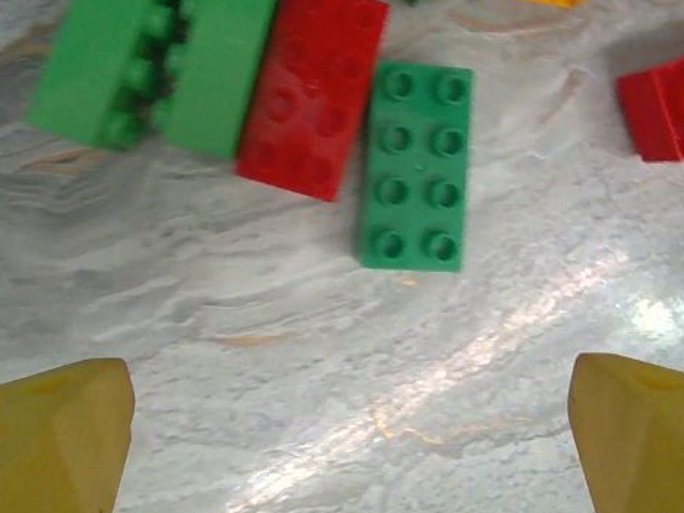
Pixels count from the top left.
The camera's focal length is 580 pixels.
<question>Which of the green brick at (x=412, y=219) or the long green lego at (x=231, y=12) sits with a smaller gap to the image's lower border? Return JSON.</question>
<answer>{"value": "the green brick"}</answer>
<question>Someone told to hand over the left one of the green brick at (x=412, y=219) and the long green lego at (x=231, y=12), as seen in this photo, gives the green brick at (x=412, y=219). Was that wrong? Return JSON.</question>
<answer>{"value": "yes"}</answer>
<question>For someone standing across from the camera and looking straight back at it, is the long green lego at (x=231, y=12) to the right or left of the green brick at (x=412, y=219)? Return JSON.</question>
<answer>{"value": "right"}</answer>
